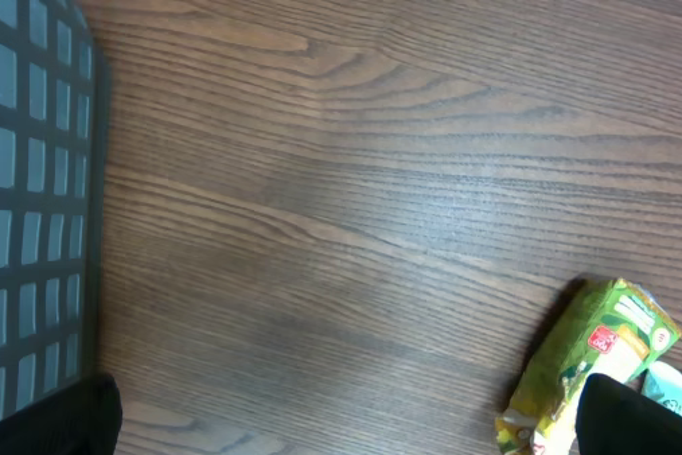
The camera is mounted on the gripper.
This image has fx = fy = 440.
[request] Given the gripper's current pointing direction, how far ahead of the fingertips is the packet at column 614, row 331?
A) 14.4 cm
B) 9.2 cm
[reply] A
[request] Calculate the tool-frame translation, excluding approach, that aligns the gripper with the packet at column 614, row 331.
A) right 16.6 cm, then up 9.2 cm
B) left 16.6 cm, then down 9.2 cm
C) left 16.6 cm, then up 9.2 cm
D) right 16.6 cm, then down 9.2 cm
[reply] D
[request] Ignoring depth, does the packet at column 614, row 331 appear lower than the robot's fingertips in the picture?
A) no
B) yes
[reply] A
